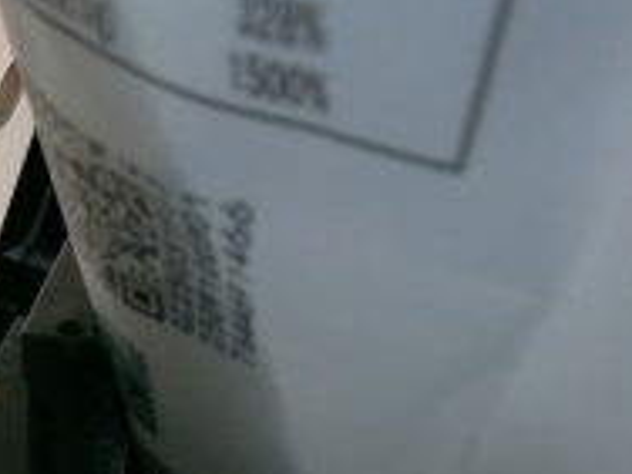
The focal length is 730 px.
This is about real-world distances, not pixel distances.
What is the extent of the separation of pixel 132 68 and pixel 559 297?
0.107 feet

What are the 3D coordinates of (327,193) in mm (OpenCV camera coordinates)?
(1, -3, 51)

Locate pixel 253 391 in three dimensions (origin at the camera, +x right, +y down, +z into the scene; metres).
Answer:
(-0.006, 0.014, 0.066)

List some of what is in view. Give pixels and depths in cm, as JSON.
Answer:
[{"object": "code", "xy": [142, 233], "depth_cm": 5.8}]

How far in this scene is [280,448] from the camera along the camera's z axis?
0.228ft

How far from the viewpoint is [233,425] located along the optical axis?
70mm

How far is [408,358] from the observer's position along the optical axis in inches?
2.30

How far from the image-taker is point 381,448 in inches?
2.60

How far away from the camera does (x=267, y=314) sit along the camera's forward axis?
59 millimetres

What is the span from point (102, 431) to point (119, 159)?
39mm

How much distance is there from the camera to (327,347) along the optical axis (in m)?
0.06

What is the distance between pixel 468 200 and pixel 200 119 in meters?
0.02

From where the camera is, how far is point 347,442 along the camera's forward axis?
0.218ft

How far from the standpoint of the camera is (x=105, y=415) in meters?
0.08
